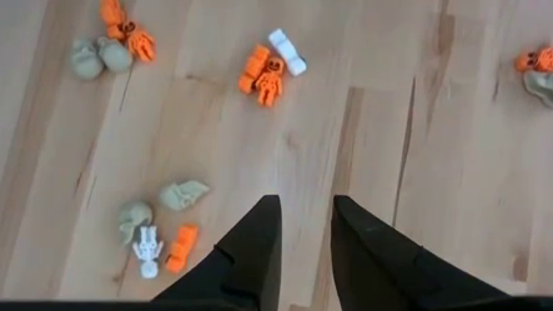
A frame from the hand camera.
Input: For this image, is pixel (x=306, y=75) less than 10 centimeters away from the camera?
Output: No
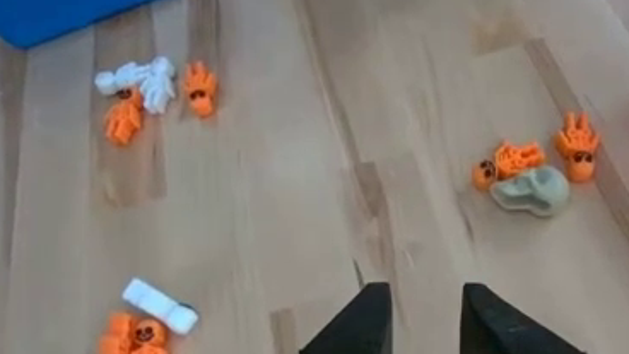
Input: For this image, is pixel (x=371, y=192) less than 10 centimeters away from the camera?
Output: No
